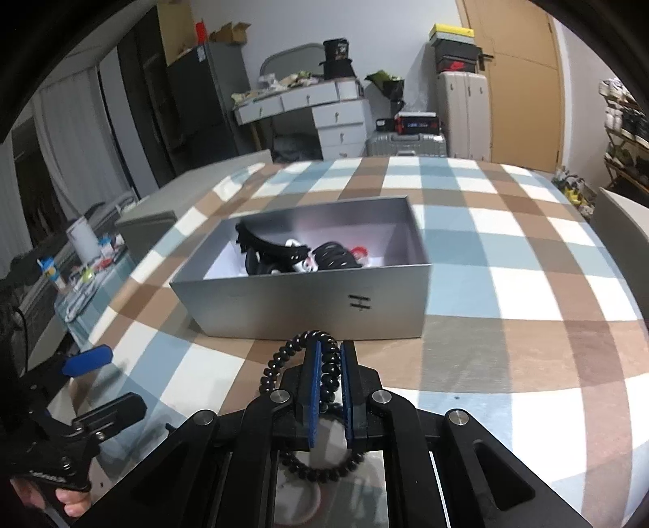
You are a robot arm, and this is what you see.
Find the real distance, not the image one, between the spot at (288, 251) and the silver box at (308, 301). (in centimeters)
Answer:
Roughly 5.6 centimeters in a straight line.
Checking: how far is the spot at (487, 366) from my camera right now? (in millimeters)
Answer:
It's 136 millimeters away.
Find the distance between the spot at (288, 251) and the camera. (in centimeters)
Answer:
19.0 centimeters.
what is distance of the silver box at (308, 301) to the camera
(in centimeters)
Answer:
15.1 centimeters, roughly.
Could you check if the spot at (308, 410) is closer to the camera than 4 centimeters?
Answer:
No.
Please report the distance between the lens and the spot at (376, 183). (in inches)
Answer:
It's roughly 15.4 inches from the lens.
